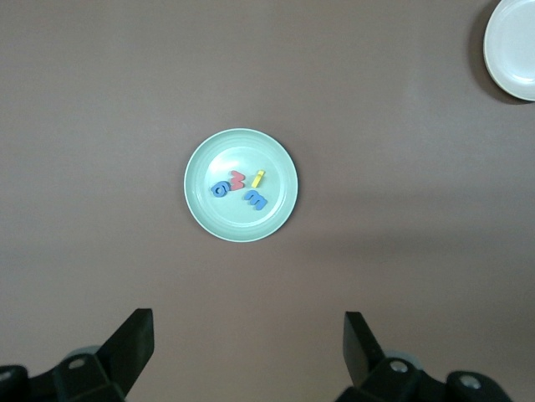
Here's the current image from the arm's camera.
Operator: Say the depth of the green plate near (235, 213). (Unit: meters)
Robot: about 0.593m
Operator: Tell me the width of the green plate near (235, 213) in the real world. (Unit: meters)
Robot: about 0.199m
